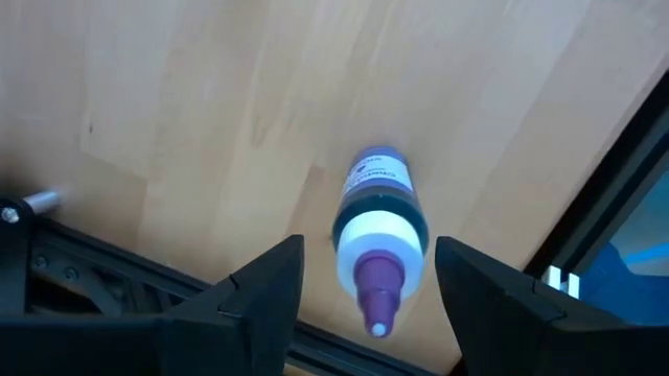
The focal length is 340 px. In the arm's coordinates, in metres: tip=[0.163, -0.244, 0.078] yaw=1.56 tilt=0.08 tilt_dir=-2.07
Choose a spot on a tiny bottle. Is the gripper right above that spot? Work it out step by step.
Tiny bottle: pixel (382, 213)
Where the gripper would land: (368, 250)
Offset right in the image: about 0.004 m
Offset up in the image: about 0.012 m
Image right, in the arm's axes = (cos(yaw), sin(yaw)) = (cos(1.56), sin(1.56)) = (0.011, 1.000)
Image up, in the arm's axes = (-sin(yaw), cos(yaw)) = (-1.000, 0.011)
Move = offset right * image right + offset up * image up = 0.004 * (0.011, 1.000) + 0.012 * (-1.000, 0.011) = (-0.012, 0.004) m
New position = tip + move = (0.163, -0.244) + (-0.012, 0.004) = (0.151, -0.240) m
Length of the move = sqrt((-0.012)^2 + 0.004^2) = 0.013 m
Lined up (within 0.02 m)? 0.013 < 0.02, so yes
